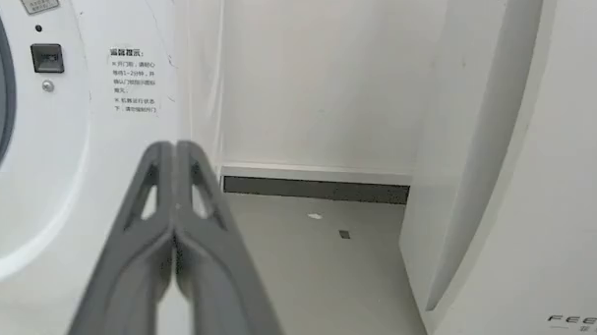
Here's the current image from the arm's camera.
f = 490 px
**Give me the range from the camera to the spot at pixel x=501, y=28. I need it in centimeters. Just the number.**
52.0

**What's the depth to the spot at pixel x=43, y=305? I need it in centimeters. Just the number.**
42.4

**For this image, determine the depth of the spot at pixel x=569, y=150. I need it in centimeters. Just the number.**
54.0

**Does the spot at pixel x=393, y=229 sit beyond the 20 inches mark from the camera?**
Yes.

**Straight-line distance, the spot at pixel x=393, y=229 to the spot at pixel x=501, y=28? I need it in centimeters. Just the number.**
50.3

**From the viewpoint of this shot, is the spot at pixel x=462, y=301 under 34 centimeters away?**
No.

